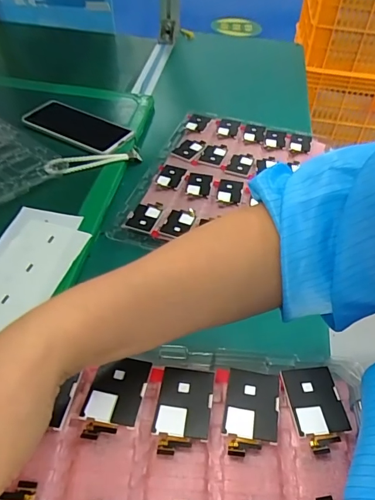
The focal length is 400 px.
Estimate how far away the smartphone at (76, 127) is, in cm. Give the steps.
Edges: (30, 110), (119, 146)
Physical span across the view ≈ 14.6 cm
Span in pixels = √((119 - 30)² + (146 - 110)²) = 96 px
Distance = focal length · physical span / span in pixels = 400 · 14.6 / 96 = 60.8 cm
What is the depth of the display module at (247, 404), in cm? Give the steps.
Edges: (245, 370), (245, 450)
Physical span across the view ≈ 5.2 cm
Span in pixels = 450 - 370 = 80 px
Distance = focal length · physical span / span in pixels = 400 · 5.2 / 80 = 26.0 cm
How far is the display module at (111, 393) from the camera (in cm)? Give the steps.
Edges: (126, 359), (106, 424)
Physical span across the view ≈ 4.4 cm
Span in pixels = √((126 - 106)² + (424 - 359)²) = 68 px
Distance = focal length · physical span / span in pixels = 400 · 4.4 / 68 = 25.9 cm
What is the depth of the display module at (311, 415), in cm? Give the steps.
Edges: (299, 368), (326, 453)
Physical span across the view ≈ 5.9 cm
Span in pixels = √((326 - 299)² + (453 - 368)²) = 89 px
Distance = focal length · physical span / span in pixels = 400 · 5.9 / 89 = 26.5 cm
